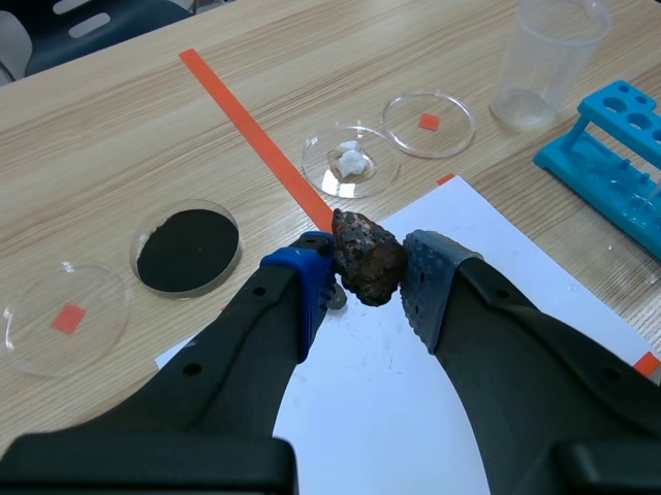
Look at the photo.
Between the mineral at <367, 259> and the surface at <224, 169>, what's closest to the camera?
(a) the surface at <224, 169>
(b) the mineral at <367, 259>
b
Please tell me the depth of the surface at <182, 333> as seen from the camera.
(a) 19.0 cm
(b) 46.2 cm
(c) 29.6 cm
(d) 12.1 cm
c
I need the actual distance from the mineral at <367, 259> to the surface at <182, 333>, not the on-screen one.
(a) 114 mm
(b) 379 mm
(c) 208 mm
c
